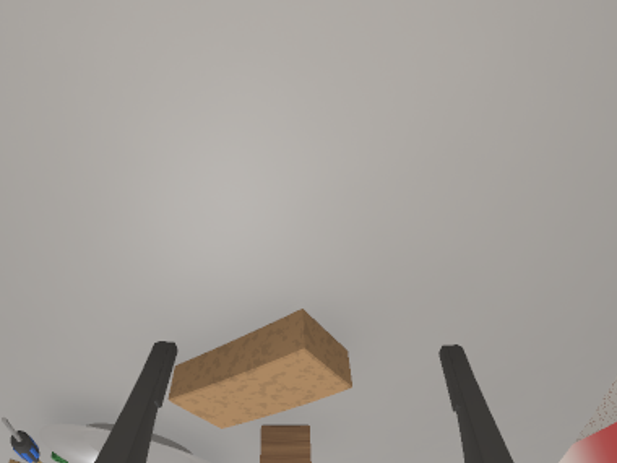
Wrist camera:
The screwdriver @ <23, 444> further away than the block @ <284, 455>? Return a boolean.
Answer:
true
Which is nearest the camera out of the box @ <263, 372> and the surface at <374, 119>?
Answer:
surface at <374, 119>
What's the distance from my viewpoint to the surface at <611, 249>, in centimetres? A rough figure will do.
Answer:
13
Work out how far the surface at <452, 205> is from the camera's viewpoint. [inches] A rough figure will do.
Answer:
5
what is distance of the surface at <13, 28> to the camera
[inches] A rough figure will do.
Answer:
3
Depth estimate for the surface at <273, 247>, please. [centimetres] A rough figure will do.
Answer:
12
